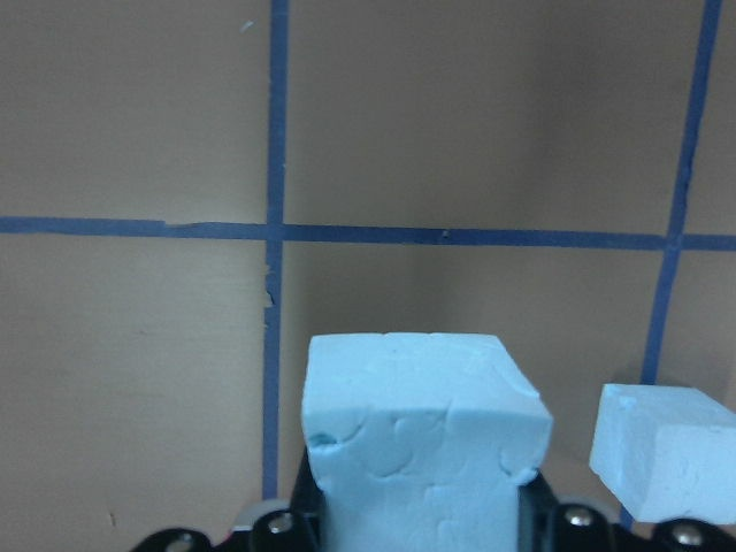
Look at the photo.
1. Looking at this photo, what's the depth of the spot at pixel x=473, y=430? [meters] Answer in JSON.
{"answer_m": 0.127}
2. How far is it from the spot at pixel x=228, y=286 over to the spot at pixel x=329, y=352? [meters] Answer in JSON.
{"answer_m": 0.180}
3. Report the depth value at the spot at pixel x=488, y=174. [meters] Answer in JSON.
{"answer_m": 0.312}
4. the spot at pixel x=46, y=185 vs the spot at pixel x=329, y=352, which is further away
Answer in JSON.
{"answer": "spot at pixel x=46, y=185"}
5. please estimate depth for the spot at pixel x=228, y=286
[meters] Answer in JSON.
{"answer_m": 0.320}
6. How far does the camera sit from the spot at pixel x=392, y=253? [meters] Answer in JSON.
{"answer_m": 0.319}
